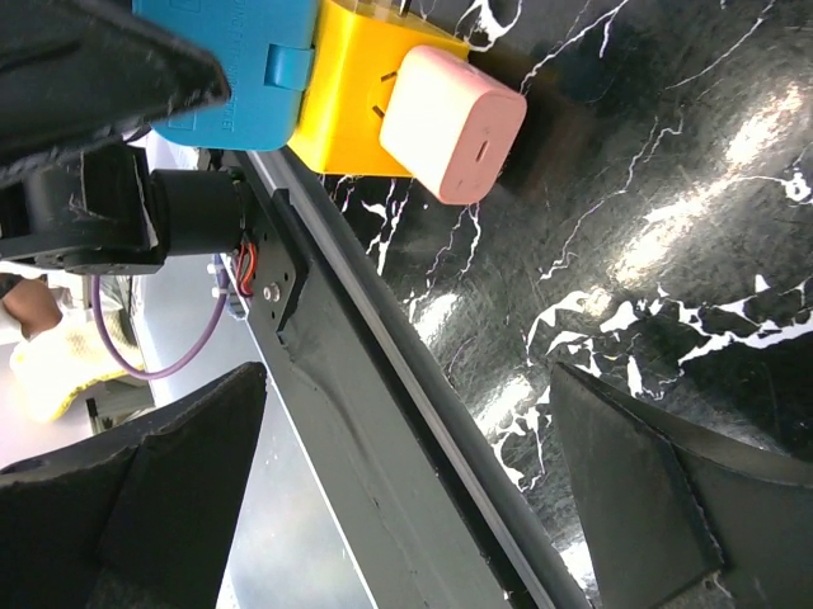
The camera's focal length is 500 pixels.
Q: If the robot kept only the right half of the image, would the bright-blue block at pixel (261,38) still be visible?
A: no
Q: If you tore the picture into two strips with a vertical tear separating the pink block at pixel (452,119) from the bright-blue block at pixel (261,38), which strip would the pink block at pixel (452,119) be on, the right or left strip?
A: right
